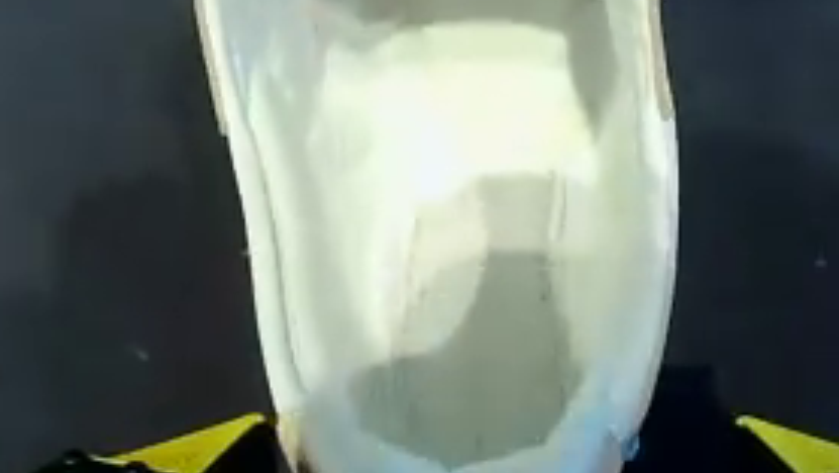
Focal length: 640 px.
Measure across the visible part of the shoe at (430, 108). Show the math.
Actual size: about 8.7 cm
Opposite edges: (222, 131), (668, 84)
Size in pixels = sqrt((668 - 222)^2 + (131 - 84)^2) = 448 px
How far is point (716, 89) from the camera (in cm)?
21.6
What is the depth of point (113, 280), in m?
0.202
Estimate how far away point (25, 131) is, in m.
0.218
